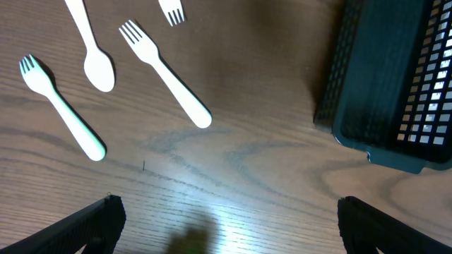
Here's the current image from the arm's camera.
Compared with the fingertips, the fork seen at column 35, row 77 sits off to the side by 238 mm to the left.
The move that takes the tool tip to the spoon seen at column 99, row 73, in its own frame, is 161 mm to the left, 7 mm up and 217 mm forward.
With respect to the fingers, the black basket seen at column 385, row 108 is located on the right.
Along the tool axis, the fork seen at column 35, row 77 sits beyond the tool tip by 208 mm.
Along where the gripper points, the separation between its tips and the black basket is 209 mm.
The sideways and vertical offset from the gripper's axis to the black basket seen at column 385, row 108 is 206 mm to the right and 37 mm down.
